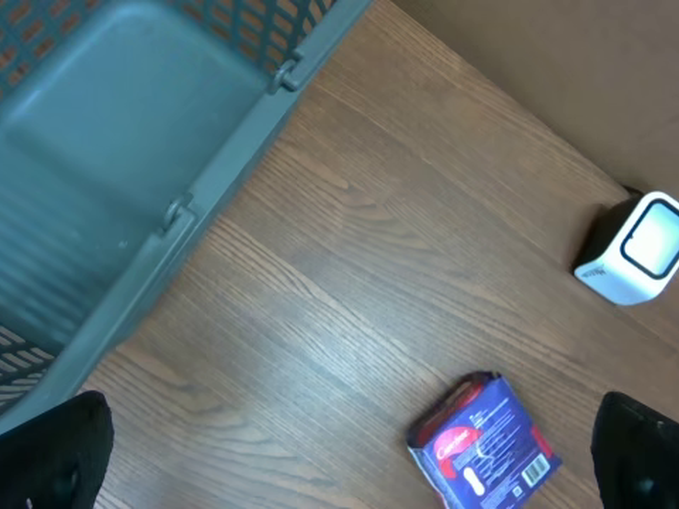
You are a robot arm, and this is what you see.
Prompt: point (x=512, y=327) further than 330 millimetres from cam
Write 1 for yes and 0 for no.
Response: 1

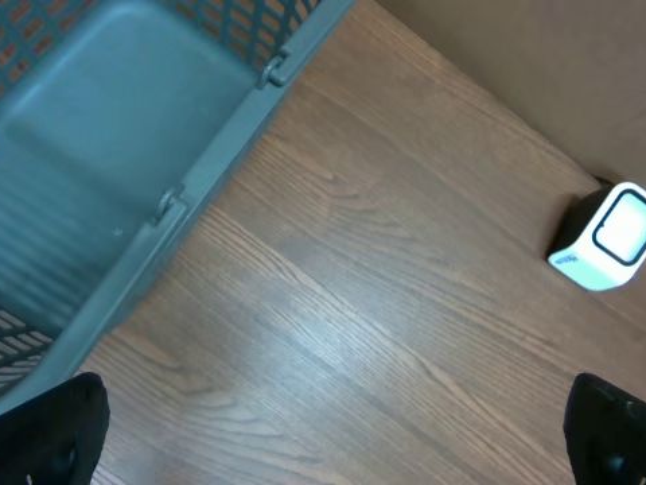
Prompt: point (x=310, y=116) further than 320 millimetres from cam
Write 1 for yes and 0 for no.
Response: 1

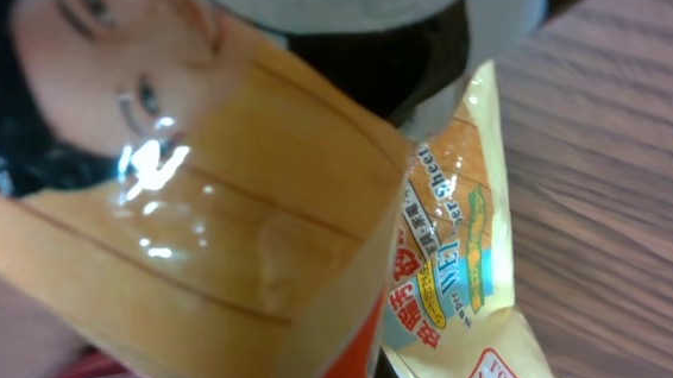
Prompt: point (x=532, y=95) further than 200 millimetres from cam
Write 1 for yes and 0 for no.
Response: 0

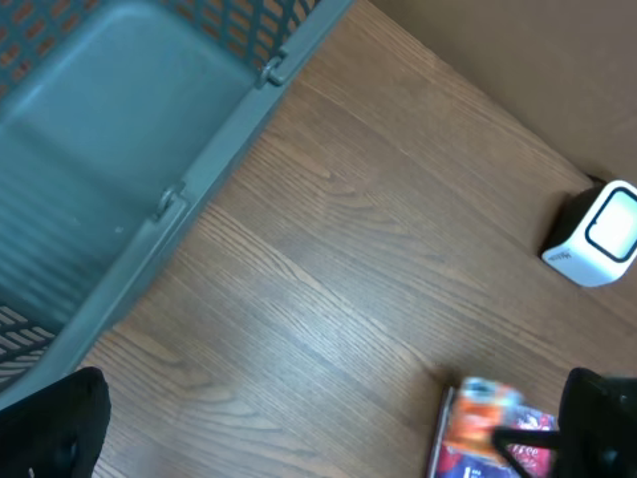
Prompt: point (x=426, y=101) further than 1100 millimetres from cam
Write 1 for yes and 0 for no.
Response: 0

